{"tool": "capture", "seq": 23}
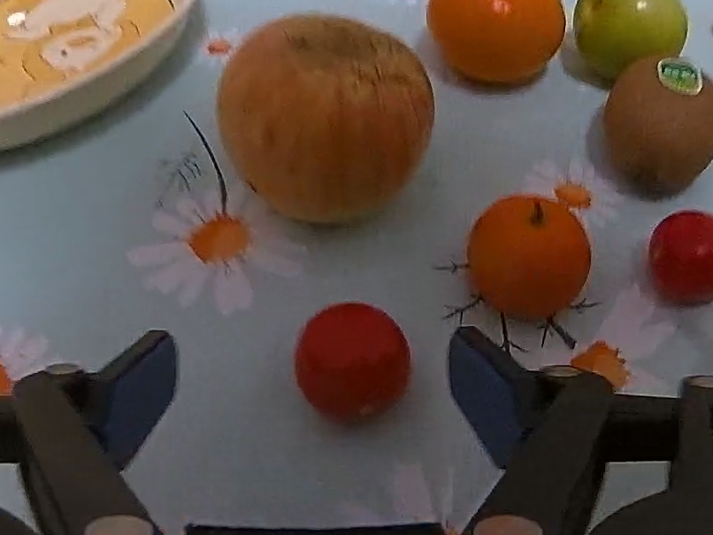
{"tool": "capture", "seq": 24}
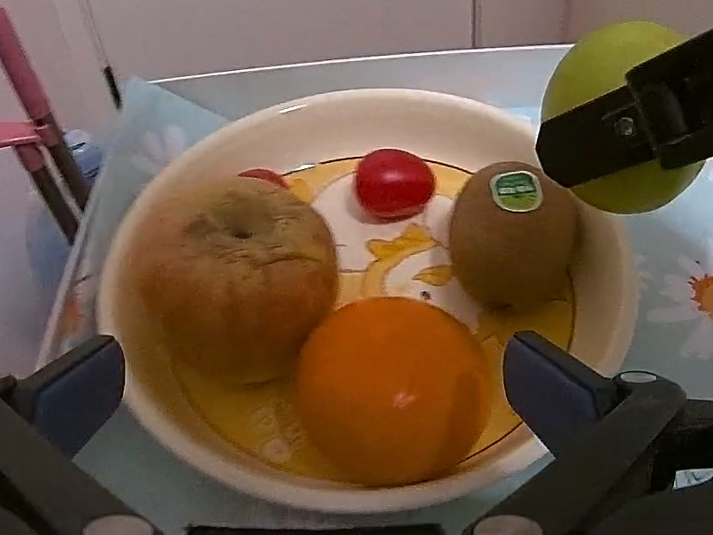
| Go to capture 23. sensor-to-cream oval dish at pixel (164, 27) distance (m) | 0.271 |
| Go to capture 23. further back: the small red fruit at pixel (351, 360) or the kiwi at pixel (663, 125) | kiwi |
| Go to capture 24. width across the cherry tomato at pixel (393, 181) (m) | 0.036 |
